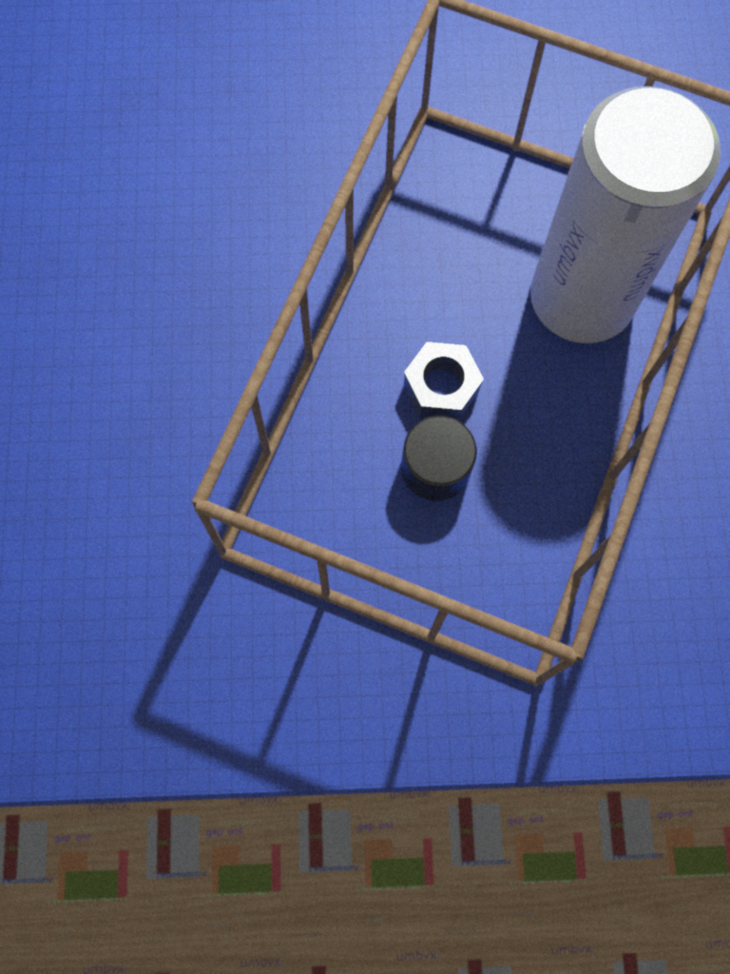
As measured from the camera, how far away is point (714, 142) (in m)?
0.41

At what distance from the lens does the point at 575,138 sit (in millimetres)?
560

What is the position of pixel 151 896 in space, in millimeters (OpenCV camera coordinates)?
(-267, 511, 1334)

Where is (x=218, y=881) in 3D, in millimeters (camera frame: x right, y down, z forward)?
(-184, 495, 1340)

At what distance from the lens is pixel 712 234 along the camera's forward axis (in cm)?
47.3

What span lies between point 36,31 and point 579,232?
12.97 inches

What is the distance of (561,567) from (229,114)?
0.958 ft

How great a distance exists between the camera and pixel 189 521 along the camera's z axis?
19.69 inches

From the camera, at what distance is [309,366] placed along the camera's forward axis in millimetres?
516

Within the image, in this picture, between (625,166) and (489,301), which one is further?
(489,301)

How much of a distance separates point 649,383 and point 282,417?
177mm

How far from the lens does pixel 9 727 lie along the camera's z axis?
1.552 feet

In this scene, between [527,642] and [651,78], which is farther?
[651,78]

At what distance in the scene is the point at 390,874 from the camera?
134.4cm

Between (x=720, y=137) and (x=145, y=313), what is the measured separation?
0.31m

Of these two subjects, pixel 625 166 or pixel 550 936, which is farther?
pixel 550 936

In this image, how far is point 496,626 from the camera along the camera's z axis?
399 mm
